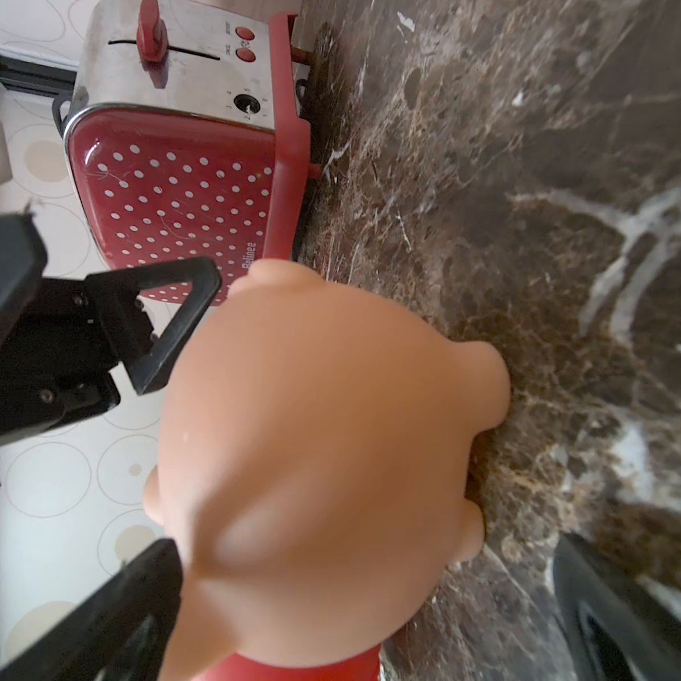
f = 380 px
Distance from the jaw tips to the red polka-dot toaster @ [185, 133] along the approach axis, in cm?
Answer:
25.1
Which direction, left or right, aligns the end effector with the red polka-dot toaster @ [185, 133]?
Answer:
left
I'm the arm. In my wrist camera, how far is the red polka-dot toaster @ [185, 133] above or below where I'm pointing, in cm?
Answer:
8.9 up
